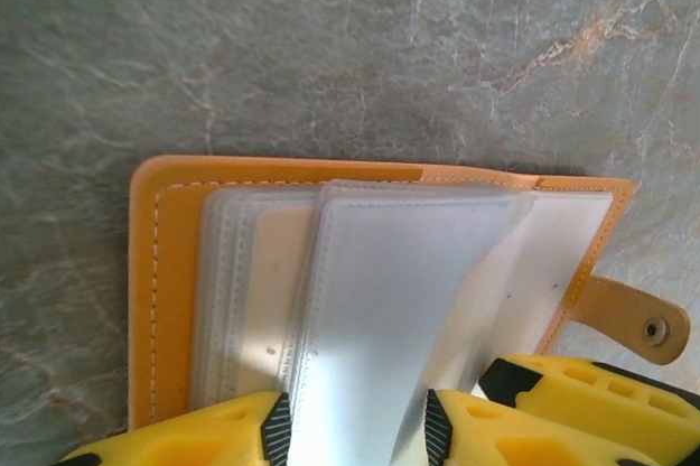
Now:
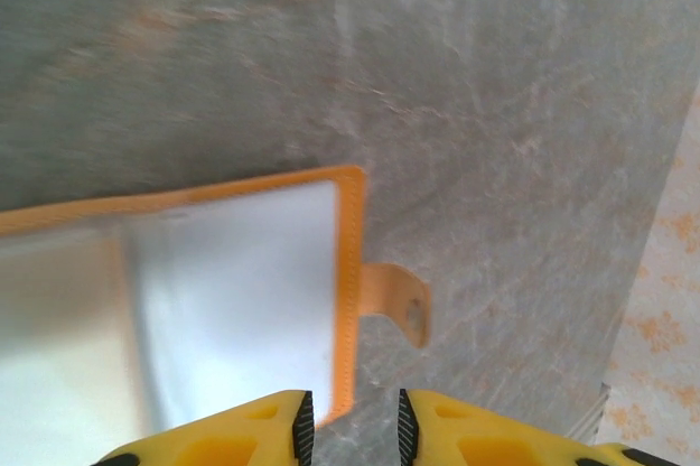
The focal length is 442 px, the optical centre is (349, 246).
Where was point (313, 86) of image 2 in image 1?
[643, 108]
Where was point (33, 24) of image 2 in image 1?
[549, 18]
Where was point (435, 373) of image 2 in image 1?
hidden
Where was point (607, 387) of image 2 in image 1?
hidden
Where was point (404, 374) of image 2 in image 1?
hidden
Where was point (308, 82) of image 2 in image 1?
[642, 103]
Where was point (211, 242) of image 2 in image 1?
[561, 224]
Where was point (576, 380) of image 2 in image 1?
hidden
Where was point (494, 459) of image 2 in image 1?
on the gripper
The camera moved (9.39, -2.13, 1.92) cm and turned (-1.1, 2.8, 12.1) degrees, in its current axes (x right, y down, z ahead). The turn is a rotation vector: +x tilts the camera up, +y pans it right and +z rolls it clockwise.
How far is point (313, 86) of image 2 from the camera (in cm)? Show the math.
Same point in image 1: (643, 108)
Lens distortion: small
Without the rotation = (643, 108) rotated by (1.1, -2.8, -12.1) degrees = (580, 48)
Shift in x = 580 - 313 = 267 px
Pixels from centre = 580 - 349 = 231 px
Depth = (focal length * move right - pixels from centre * move ahead) / shift = (442 * 9.39 - 231 * 1.92) / 267 = (4150.38 - 443.52) / 267 = 3706.86 / 267 = 13.9 cm
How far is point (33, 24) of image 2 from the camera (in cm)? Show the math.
Same point in image 1: (549, 18)
Lens distortion: small
Without the rotation = (549, 18) rotated by (1.1, -2.8, -12.1) degrees = (473, -23)
Shift in x = 473 - 33 = 440 px
Pixels from centre = 473 - 349 = 124 px
Depth = (focal length * move right - pixels from centre * move ahead) / shift = (442 * 9.39 - 124 * 1.92) / 440 = (4150.38 - 238.08) / 440 = 3912.3 / 440 = 8.9 cm
